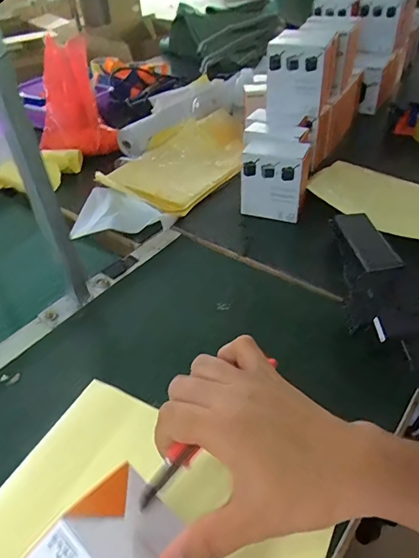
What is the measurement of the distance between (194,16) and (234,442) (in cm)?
124.9

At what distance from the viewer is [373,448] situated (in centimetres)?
25.1

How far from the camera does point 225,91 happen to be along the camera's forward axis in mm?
1037

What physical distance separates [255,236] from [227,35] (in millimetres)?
774

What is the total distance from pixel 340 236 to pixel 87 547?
499mm

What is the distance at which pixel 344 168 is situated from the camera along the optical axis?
829mm

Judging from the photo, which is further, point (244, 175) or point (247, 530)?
point (244, 175)

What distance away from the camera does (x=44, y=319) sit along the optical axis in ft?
1.792

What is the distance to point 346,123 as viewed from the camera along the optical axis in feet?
3.453

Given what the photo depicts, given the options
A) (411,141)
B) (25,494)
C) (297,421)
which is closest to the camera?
(297,421)

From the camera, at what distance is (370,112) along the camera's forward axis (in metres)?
1.034

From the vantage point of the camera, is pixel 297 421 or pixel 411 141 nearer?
pixel 297 421

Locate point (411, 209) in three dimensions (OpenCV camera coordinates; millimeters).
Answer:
(373, -129, 771)

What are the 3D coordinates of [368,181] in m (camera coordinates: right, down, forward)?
(0.309, -0.189, 0.809)

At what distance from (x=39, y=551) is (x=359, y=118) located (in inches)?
44.46

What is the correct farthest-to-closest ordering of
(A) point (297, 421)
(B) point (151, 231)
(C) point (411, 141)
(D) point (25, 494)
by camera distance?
(C) point (411, 141), (B) point (151, 231), (D) point (25, 494), (A) point (297, 421)

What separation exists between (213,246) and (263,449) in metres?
0.442

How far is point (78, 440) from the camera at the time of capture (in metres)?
0.443

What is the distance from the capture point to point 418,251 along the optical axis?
0.631m

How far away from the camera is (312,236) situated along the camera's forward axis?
648 millimetres

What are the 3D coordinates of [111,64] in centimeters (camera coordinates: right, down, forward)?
(-27.8, -61.0, 119.0)

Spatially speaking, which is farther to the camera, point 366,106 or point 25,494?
point 366,106

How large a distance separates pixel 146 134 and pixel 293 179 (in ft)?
1.330
